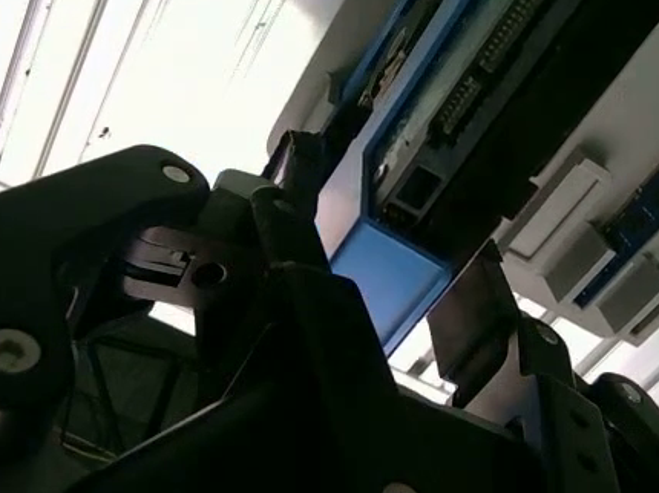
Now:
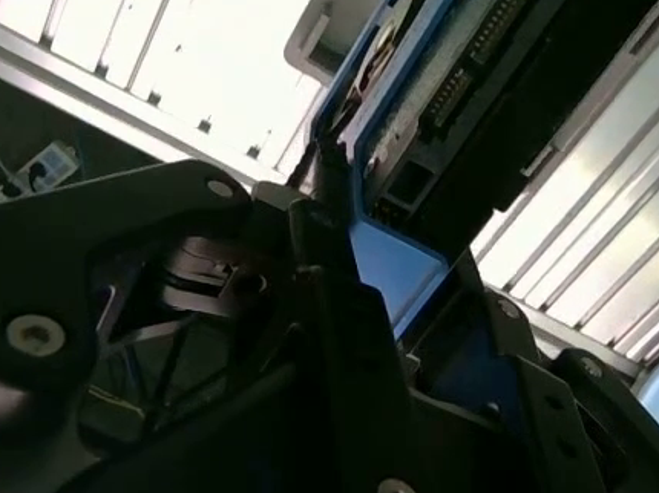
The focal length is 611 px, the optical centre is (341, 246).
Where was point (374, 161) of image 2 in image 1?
moved
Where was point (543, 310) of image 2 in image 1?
hidden
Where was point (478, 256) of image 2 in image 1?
hidden
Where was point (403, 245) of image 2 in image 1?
moved
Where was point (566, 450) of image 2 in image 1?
on the gripper
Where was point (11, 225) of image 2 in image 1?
on the gripper
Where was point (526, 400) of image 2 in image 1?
on the gripper
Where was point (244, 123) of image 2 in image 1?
hidden
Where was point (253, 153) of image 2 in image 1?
hidden
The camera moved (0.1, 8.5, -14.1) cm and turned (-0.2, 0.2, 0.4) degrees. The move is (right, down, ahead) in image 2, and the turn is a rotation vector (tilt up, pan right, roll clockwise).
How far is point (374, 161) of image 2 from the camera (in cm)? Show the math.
In image 1: it moved, so can't triangulate
Depth ≈ 12.9 cm
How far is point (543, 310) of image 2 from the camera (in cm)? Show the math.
In image 1: hidden, so can't triangulate
Depth ≈ 53.0 cm
